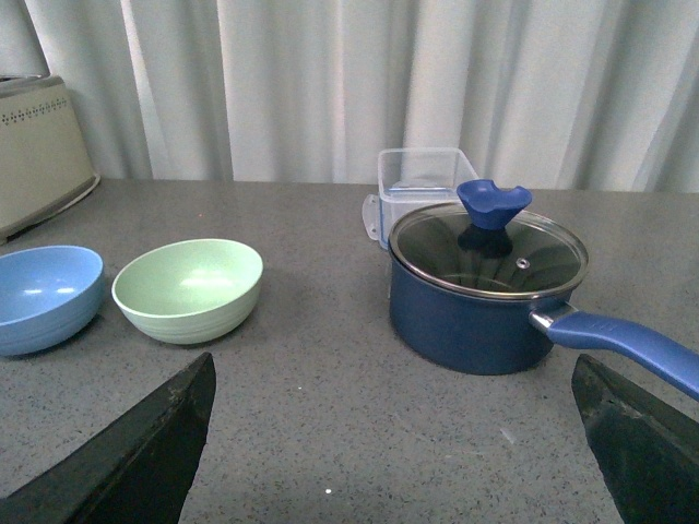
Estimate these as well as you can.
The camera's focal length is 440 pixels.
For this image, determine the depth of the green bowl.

Roughly 45.9cm.

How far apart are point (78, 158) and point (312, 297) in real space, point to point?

roughly 51.1cm

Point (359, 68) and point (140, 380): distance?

My estimate is 54.5cm.

